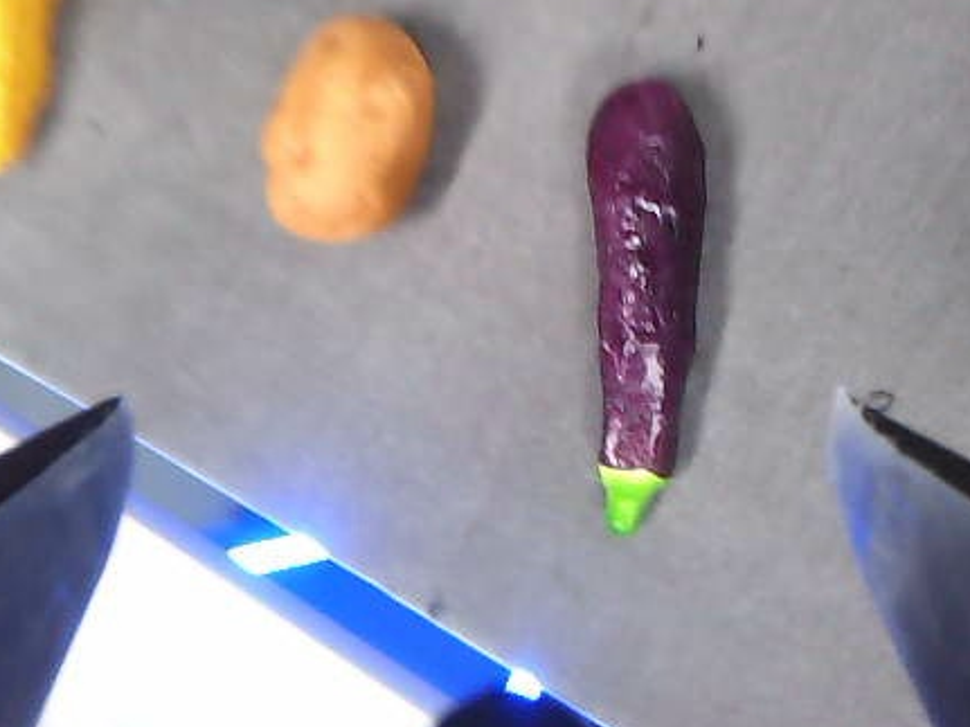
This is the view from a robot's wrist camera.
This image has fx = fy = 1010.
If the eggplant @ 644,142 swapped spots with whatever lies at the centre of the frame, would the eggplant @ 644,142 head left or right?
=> left
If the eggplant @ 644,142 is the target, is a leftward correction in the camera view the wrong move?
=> yes
